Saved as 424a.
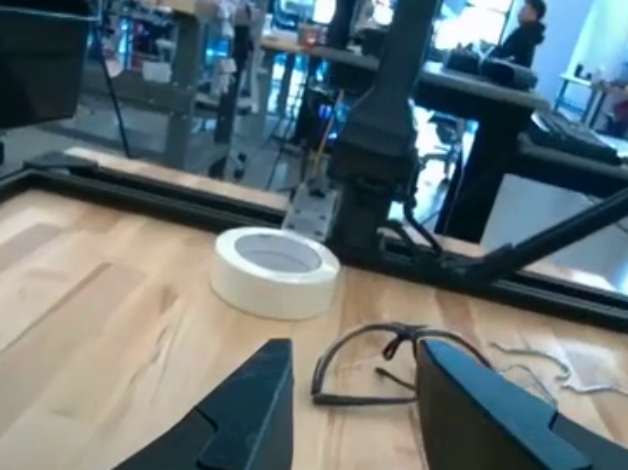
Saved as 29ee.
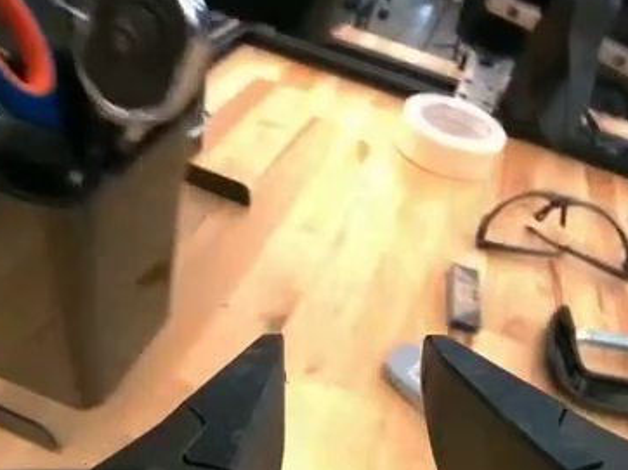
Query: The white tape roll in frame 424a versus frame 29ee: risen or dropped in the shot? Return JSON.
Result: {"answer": "dropped"}
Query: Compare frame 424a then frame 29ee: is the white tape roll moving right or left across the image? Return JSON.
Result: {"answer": "right"}
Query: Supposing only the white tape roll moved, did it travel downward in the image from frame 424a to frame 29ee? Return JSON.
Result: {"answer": "no"}
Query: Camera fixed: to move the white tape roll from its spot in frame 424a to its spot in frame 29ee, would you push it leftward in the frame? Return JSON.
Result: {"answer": "no"}
